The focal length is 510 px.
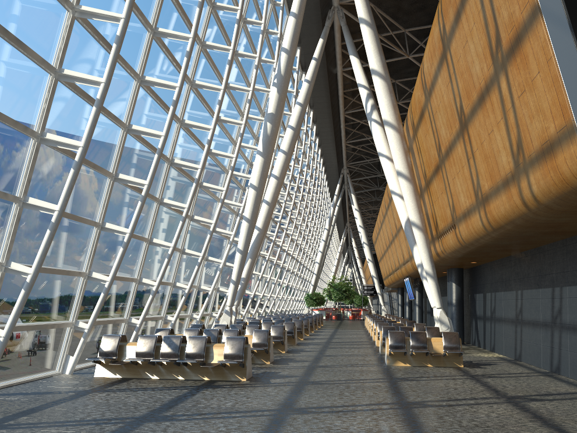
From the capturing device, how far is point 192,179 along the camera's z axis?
1608cm

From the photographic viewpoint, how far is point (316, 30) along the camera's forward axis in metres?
24.6

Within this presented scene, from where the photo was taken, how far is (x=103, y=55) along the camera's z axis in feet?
33.7

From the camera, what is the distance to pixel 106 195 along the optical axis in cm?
1136

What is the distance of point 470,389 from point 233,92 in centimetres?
1296

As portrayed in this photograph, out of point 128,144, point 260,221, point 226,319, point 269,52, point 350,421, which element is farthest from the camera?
point 269,52

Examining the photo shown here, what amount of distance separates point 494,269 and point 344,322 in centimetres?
2678

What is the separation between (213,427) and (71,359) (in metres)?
6.00

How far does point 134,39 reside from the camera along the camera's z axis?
37.0ft

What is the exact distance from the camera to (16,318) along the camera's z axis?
8.27m

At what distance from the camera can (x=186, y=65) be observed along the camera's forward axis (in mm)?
11575

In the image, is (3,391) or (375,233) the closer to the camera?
(3,391)

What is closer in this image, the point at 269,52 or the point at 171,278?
the point at 171,278

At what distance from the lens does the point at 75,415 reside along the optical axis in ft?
22.4

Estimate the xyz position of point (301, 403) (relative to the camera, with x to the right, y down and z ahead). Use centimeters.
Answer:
(20, 293, 782)

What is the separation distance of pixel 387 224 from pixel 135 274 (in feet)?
65.7

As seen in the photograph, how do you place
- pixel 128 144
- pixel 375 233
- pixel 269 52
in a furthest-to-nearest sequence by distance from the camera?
pixel 375 233
pixel 269 52
pixel 128 144

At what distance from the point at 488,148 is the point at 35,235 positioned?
27.8 feet

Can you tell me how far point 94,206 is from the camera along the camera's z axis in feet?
36.1

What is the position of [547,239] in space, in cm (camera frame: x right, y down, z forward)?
(578, 52, 1150)

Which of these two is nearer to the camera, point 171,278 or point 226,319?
point 171,278

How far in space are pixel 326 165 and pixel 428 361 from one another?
116 feet

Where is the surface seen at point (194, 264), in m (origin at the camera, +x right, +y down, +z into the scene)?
(-3.37, 1.72, 18.24)
